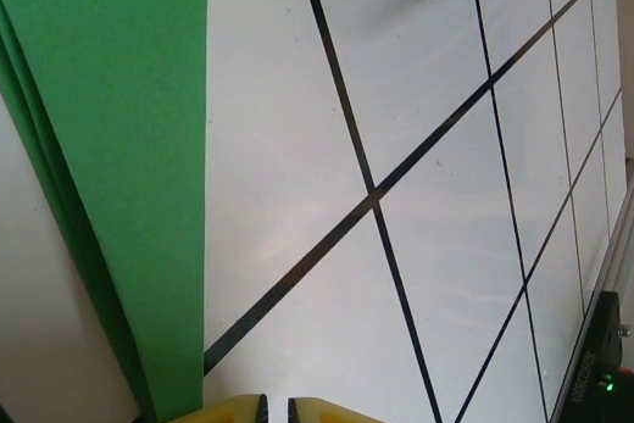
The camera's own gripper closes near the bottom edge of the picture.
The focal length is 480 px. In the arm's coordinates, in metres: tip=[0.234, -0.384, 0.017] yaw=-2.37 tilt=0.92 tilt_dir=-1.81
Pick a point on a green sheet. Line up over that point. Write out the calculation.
Green sheet: pixel (93, 33)
Where the gripper would land: (243, 406)
Gap right in the image ≈ -0.034 m
Gap up in the image ≈ 0.067 m
Image right, in the arm's axes = (cos(yaw), sin(yaw)) = (cos(-2.37), sin(-2.37)) = (-0.717, -0.697)
Image up, in the arm's axes = (-sin(yaw), cos(yaw)) = (0.697, -0.717)
Move = gap right * image right + gap up * image up = -0.034 * (-0.717, -0.697) + 0.067 * (0.697, -0.717) = (0.071, -0.024) m
Goal = tip + move = (0.234, -0.384) + (0.071, -0.024) = (0.305, -0.408) m
Length of the move = sqrt(0.071^2 + (-0.024)^2) = 0.075 m
Already lined up (within 0.02 m)? 0.075 >= 0.02, so no
